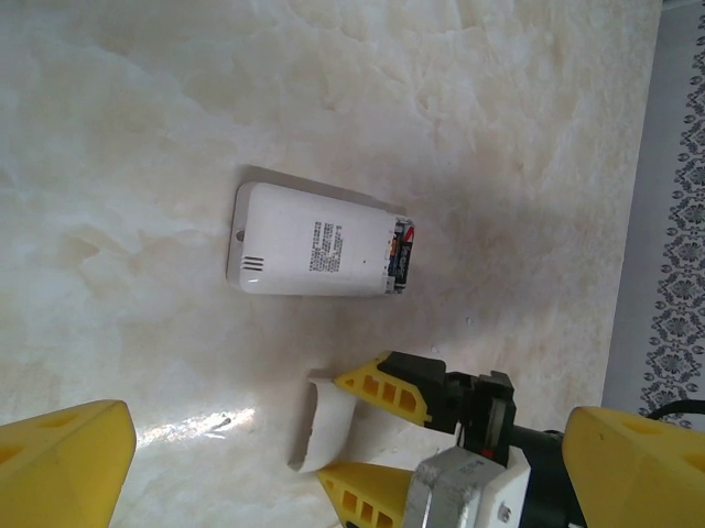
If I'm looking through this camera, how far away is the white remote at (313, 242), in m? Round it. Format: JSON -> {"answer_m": 0.22}
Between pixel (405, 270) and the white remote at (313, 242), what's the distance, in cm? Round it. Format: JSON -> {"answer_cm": 8}
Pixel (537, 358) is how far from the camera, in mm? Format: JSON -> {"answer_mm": 482}
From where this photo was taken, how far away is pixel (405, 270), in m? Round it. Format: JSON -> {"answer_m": 0.28}
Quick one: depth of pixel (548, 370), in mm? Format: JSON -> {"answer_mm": 510}
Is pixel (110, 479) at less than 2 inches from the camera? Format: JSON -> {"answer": false}
